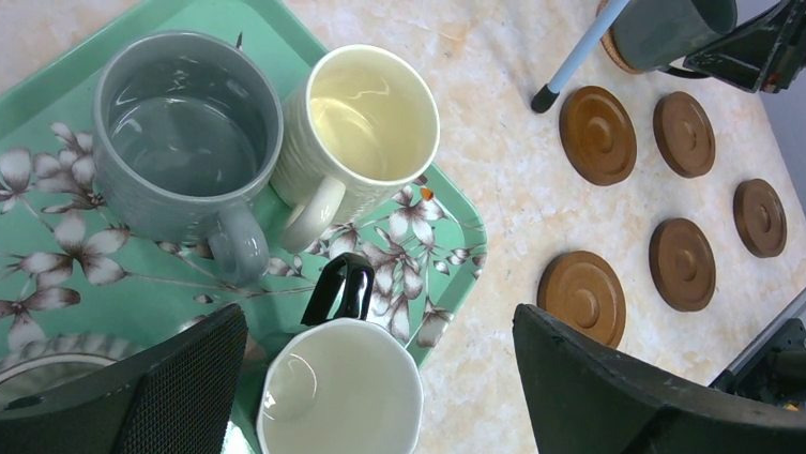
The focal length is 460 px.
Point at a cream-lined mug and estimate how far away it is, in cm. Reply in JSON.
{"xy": [360, 111], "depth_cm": 35.3}
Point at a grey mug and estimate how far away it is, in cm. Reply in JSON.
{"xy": [186, 102], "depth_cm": 30.4}
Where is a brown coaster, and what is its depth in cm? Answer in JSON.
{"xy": [580, 291], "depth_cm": 44.7}
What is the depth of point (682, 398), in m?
0.074
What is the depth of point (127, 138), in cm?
28.9
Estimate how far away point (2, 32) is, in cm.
27.4
